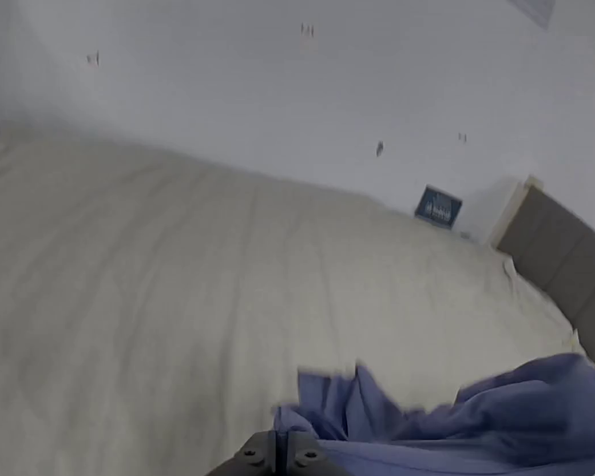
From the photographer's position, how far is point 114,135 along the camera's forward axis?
3.109 feet

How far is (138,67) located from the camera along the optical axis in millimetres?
857

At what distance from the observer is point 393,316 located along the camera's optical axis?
533 mm

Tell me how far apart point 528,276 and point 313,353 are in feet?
2.987

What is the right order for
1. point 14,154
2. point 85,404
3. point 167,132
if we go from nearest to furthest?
1. point 85,404
2. point 14,154
3. point 167,132

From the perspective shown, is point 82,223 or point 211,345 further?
point 82,223

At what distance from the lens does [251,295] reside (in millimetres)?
463

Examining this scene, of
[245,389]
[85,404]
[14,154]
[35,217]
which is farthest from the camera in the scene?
[14,154]

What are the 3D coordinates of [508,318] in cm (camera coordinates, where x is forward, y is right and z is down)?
(65.7, 51.0, 17.3)

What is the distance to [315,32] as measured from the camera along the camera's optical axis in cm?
85.9

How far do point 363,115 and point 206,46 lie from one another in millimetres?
526

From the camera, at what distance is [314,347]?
0.415 meters

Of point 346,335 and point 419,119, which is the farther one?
point 419,119

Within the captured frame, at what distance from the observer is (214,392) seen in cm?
30.9

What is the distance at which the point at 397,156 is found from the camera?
1057 millimetres

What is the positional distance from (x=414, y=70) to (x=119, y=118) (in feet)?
3.101

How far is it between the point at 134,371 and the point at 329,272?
1.253 ft

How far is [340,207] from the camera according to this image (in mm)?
904

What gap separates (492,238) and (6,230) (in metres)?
1.469

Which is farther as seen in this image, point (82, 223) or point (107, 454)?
point (82, 223)

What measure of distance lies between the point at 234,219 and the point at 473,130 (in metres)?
0.901

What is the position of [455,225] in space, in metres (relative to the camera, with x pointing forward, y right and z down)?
(1.187, 0.619, -0.065)

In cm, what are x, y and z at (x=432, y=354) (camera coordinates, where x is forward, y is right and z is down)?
(47.7, 22.4, 18.4)
